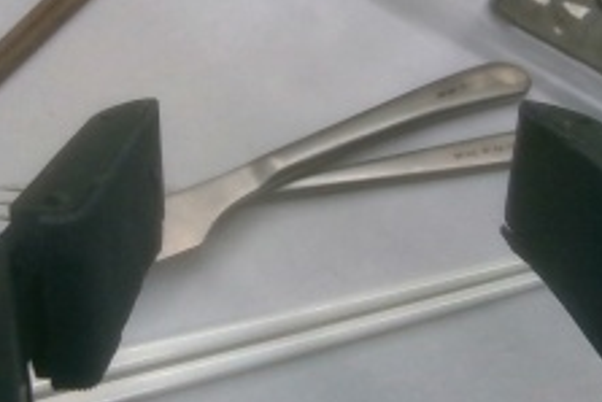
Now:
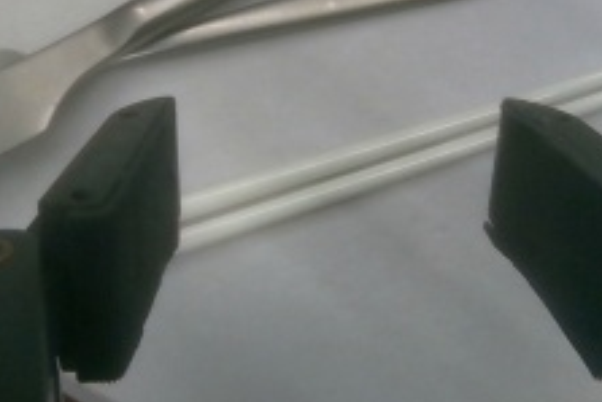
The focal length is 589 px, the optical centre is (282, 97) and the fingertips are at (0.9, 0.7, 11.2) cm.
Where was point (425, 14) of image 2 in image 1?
[486, 178]
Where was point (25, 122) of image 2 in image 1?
[185, 238]
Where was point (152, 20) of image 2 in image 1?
[285, 167]
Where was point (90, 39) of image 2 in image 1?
[238, 178]
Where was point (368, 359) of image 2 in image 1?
out of view
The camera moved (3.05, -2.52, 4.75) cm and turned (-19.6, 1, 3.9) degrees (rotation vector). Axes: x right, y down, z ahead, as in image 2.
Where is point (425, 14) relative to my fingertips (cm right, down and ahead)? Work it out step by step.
In image 1: (486, 178)
Lens distortion: small
Corrected for the turn = (486, 178) rotated by (19.6, -1, -3.9) degrees = (476, -40)
Disparity in y = -40 - 14 = -54 px
Pixels from centre = -40 - 97 = -137 px
Depth = (focal length * move down - pixels from centre * move ahead) / disparity = (589 * (-2.52) - (-137) * 4.75) / (-54) = (-1484.28 - (-650.75)) / (-54) = -833.53 / (-54) = 15.4 cm
Right of the camera = (x - centre x) * depth / focal length = (425 - 282) * 15.4 / 589 = 3.7 cm
Down from the camera = (y - centre y) * depth / focal length = (14 - 97) * 15.4 / 589 = -2.2 cm
From the fingertips = (right, down, depth) - fingertips = (3.7, -2.2, 15.4) - (0.9, 0.7, 11.2) = (2.8, -2.9, 4.2) cm
Would the fingertips close on that exact spot? no
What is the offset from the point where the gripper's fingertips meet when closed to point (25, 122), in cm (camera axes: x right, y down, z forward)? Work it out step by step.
In image 1: (185, 238)
Lens distortion: small
Corrected for the turn = (185, 238) rotated by (19.6, -1, -3.9) degrees = (180, 40)
Disparity in x = 180 - 25 = 155 px
Pixels from centre = 180 - 282 = -102 px
Depth = (focal length * move right - pixels from centre * move ahead) / disparity = (589 * 3.05 - (-102) * 4.75) / 155 = (1796.45 - (-484.5)) / 155 = 2280.95 / 155 = 14.7 cm
Right of the camera = (x - centre x) * depth / focal length = (25 - 282) * 14.7 / 589 = -6.4 cm
Down from the camera = (y - centre y) * depth / focal length = (122 - 97) * 14.7 / 589 = 0.6 cm
From the fingertips = (right, down, depth) - fingertips = (-6.4, 0.6, 14.7) - (0.9, 0.7, 11.2) = (-7.3, -0.1, 3.5) cm
Would the fingertips close on that exact spot? no
